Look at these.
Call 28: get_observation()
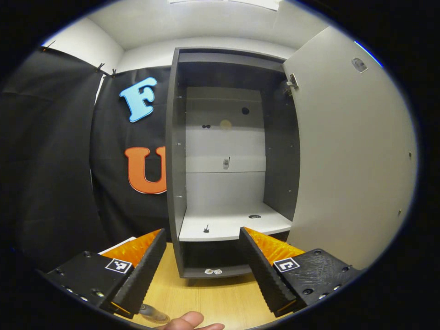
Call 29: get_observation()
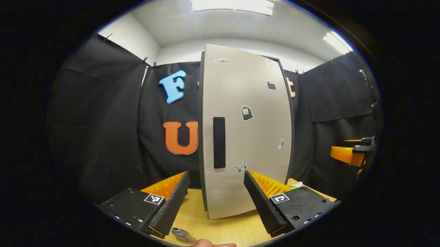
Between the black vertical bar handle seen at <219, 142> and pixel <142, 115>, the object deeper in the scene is pixel <142, 115>.
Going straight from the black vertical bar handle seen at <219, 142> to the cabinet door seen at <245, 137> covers 8 cm.
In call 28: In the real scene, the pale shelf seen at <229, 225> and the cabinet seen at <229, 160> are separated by 28 cm, point to point.
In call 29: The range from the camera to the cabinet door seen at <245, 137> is 31 cm.
